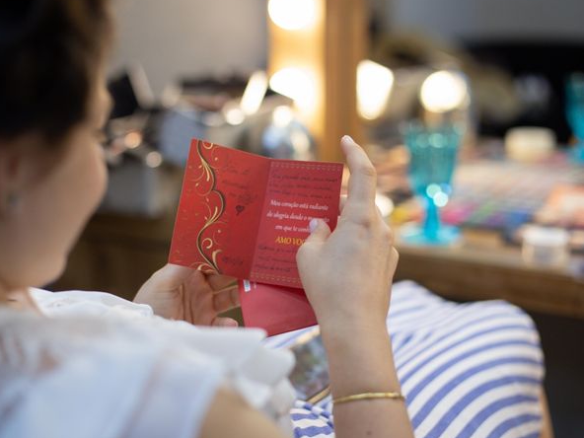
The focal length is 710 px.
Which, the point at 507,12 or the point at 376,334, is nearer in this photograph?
the point at 376,334

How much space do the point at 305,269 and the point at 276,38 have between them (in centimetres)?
150

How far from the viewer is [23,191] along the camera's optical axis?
497mm

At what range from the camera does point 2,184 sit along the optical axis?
48 cm

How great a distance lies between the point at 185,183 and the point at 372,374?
31cm

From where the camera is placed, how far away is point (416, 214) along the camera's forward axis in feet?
5.57

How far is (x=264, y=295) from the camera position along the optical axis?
2.65ft

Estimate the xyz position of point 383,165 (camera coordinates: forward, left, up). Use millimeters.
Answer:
(2154, -278, 163)

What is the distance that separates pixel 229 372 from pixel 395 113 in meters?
2.01

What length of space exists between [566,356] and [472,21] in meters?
3.27

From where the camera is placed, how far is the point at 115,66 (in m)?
2.49

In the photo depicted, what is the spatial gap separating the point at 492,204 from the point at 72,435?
1.46 meters

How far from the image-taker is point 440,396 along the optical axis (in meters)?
0.96

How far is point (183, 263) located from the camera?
0.82 metres

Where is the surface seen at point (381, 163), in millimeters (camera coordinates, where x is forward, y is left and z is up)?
(2183, -275, 172)

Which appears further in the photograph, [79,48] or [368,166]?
[368,166]

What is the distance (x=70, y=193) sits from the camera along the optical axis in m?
0.53

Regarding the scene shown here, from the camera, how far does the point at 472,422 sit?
930mm

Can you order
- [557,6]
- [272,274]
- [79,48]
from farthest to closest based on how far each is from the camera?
[557,6] > [272,274] > [79,48]

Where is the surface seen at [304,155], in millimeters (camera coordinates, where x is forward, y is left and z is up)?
(1829, -32, 164)

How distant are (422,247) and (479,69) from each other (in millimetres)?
2812

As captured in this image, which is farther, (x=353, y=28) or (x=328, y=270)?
(x=353, y=28)

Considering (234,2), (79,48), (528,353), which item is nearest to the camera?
(79,48)
